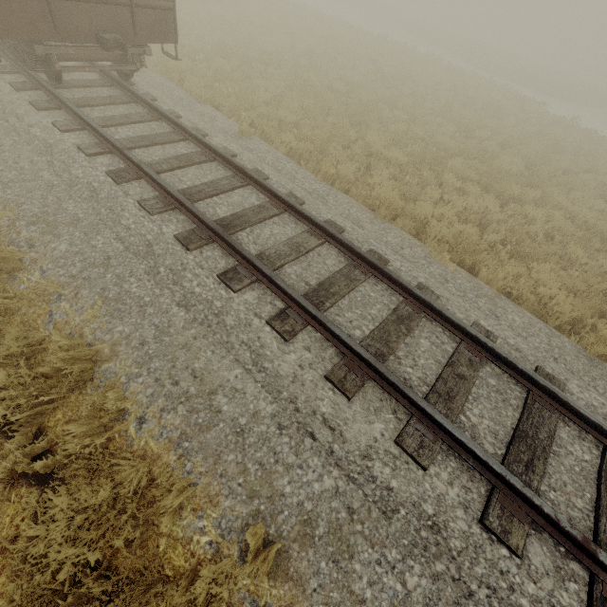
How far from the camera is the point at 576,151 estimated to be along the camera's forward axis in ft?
47.9

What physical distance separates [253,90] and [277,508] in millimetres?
11975

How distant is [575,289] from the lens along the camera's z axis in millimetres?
6406

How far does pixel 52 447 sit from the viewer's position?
10.3 feet

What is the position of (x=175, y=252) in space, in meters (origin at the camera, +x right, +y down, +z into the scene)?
(-1.81, -0.72, 4.30)

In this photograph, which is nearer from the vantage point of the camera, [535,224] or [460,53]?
[535,224]

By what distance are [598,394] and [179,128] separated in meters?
8.83

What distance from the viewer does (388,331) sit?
4.10 meters

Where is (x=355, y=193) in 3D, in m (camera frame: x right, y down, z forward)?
(1.25, -2.64, 7.32)

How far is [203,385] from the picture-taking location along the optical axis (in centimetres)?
331

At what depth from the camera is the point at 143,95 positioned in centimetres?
691

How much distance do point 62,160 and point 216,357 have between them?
184 inches

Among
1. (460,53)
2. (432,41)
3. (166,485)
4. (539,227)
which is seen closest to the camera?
(166,485)

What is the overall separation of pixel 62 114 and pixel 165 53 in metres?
3.02

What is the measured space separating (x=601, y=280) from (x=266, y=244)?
736cm

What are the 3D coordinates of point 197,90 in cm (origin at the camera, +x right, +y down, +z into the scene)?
(-295, -594, 847)

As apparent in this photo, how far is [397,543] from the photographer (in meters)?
2.76

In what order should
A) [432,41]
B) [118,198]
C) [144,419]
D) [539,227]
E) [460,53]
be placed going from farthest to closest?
[432,41]
[460,53]
[539,227]
[118,198]
[144,419]

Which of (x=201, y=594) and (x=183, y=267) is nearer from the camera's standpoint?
(x=201, y=594)

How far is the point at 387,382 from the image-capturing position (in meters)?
3.53

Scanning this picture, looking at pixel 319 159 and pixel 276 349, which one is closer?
pixel 276 349

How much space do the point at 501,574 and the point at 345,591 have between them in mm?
1399

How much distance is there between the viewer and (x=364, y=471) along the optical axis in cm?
303
